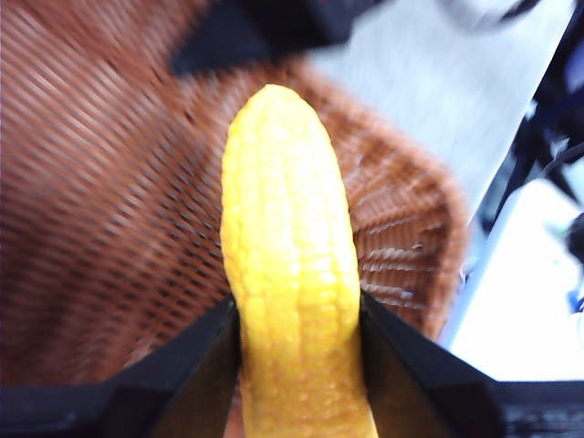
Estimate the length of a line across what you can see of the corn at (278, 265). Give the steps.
Actual span ~ 3.5 cm
Endpoints: (225, 272), (356, 257)
Span in the image = sqrt((356 - 225)**2 + (272 - 257)**2) = 132 px
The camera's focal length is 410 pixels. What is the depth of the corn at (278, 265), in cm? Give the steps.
Depth = focal length * actual span / span in the image = 410 * 3.5 / 132 = 10.9 cm
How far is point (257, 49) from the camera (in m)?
0.20
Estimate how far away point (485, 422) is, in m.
0.06
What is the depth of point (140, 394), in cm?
6.2
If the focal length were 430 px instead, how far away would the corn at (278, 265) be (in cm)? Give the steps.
Depth = focal length * actual span / span in the image = 430 * 3.5 / 132 = 11.4 cm
